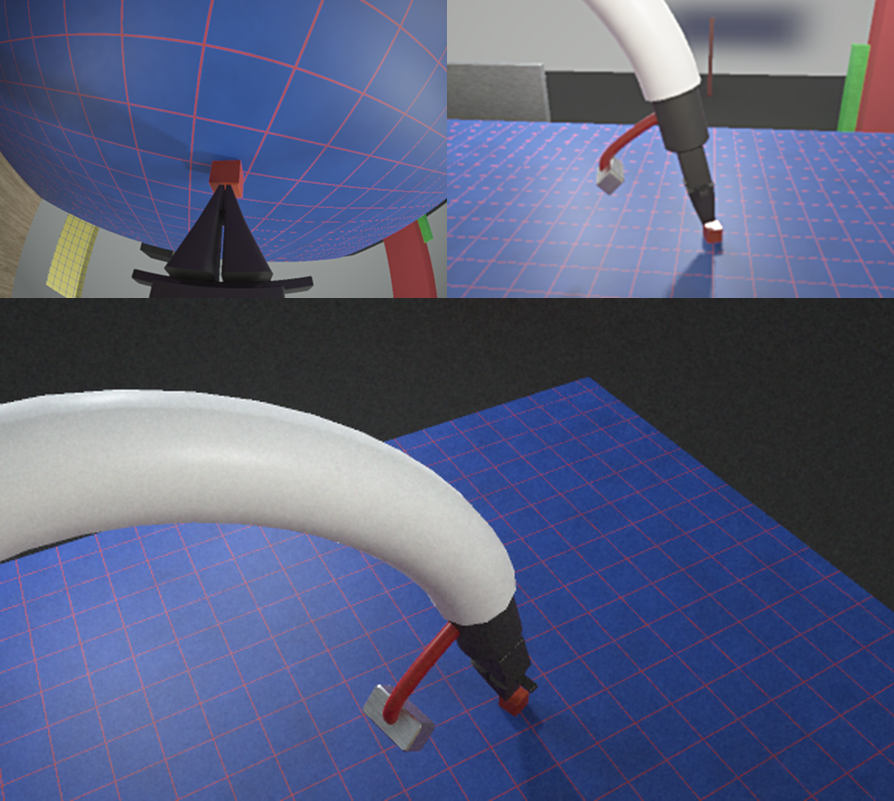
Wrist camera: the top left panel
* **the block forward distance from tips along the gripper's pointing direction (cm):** 1.0
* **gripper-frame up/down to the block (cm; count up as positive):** +0.7
